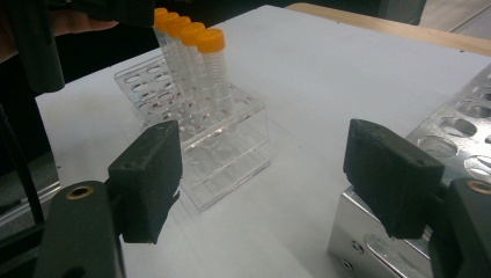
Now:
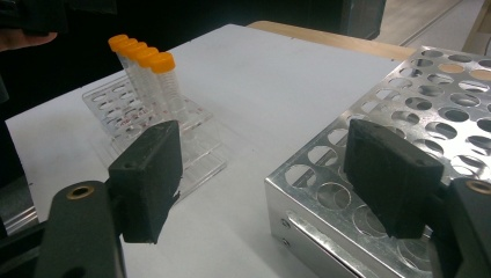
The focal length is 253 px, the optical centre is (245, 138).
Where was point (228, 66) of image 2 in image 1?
[267, 51]
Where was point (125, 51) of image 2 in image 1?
[166, 26]
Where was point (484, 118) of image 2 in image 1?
out of view
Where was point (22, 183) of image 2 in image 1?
[50, 158]
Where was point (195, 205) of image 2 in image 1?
[235, 207]
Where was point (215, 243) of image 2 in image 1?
[261, 256]
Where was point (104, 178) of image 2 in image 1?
hidden
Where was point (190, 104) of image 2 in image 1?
[236, 92]
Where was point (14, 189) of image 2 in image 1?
[43, 162]
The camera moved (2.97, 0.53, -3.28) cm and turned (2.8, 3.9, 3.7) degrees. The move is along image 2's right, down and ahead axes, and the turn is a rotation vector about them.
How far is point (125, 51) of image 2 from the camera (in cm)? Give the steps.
In image 1: (166, 26)
Lens distortion: small
Corrected for the turn = (166, 26) rotated by (-2.8, -3.9, -3.7) degrees = (142, 44)
Parallax in x = 142 - 125 = 17 px
Pixels from centre = 142 - 245 = -103 px
Depth = (focal length * move right - pixels from centre * move ahead) / parallax = (253 * 2.97 - (-103) * (-3.28)) / 17 = (751.41 - 337.84) / 17 = 413.57 / 17 = 24.3 cm
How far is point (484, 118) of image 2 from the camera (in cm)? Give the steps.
In image 1: out of view, so can't triangulate
Depth: about 17.7 cm
